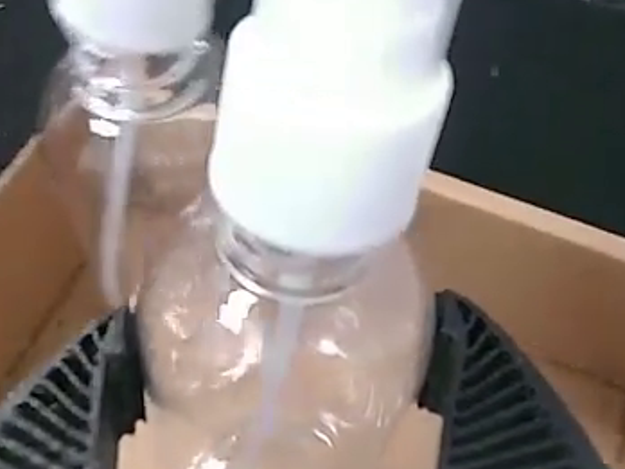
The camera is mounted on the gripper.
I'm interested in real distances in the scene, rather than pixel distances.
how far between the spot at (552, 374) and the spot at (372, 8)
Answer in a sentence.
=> That's roughly 6.6 inches.
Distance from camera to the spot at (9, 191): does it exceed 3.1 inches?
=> Yes.
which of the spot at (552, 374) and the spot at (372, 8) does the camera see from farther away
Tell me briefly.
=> the spot at (552, 374)
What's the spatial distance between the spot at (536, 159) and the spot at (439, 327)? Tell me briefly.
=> Straight line: 5.4 inches.
